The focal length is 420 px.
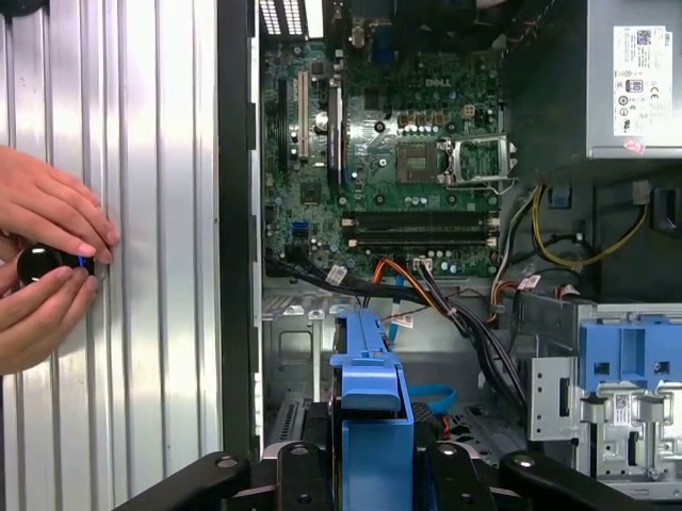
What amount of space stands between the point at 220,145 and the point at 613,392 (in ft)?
1.07

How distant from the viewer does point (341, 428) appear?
13.3cm

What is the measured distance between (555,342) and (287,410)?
0.26 meters

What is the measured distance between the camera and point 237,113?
0.918 feet

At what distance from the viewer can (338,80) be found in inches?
14.84

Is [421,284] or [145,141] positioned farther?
[145,141]

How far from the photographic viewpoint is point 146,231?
457mm

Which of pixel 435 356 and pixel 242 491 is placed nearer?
pixel 242 491

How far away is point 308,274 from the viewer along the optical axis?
0.39 m

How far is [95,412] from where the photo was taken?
0.46 m

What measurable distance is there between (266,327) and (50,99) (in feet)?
1.11

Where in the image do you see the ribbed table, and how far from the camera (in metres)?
[160, 212], 0.457 metres

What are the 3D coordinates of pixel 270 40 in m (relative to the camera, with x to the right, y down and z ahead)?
(-0.070, -0.224, 0.430)

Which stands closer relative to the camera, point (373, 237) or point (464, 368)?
point (373, 237)

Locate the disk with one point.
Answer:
[372, 399]

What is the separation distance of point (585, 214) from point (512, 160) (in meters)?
0.12

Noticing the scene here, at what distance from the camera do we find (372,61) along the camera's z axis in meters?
0.43

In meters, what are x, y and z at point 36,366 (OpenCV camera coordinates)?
(-0.330, 0.117, 0.458)

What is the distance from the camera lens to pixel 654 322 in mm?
298
